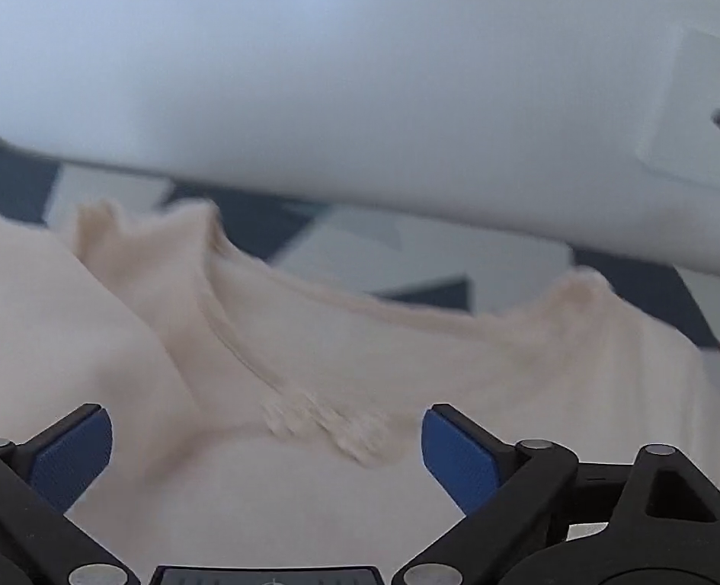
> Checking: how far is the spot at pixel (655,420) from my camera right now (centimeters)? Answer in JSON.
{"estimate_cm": 24.9}
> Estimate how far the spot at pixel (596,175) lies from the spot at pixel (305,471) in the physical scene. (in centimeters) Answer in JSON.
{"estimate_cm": 24.5}
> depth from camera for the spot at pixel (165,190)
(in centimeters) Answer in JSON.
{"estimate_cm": 37.1}
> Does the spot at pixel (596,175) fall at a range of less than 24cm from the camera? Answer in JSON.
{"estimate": false}
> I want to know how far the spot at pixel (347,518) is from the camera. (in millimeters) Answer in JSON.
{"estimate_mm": 228}
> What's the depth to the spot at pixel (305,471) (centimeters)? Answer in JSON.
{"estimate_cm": 24.1}
